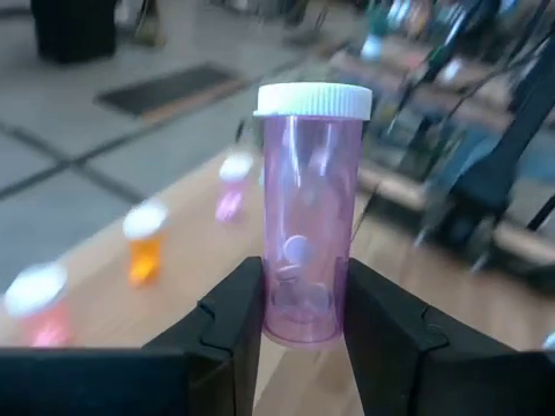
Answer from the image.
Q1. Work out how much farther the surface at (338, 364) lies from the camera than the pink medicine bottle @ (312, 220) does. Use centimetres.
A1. 36.0 cm.

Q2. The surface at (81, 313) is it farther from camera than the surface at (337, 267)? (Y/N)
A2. Y.

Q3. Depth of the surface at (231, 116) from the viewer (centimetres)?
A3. 290.8 cm.

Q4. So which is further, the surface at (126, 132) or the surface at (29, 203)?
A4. The surface at (126, 132).

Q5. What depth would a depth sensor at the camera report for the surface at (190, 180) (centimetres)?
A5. 42.9 cm.

